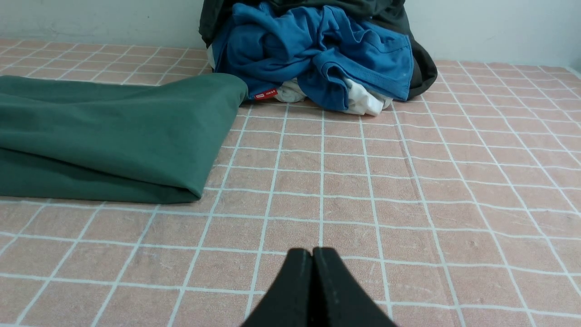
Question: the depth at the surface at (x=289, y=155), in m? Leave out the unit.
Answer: 0.464

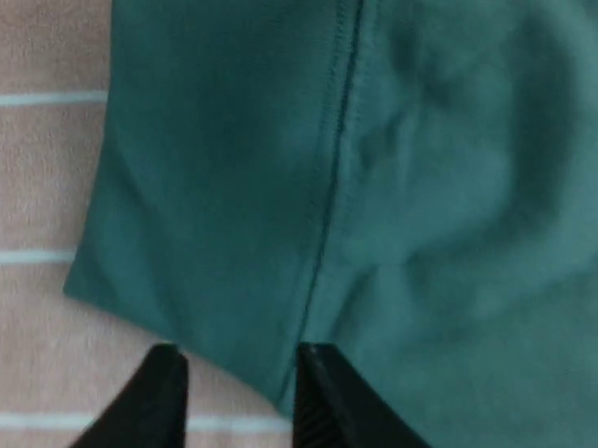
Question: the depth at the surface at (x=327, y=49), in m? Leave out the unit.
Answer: 0.169

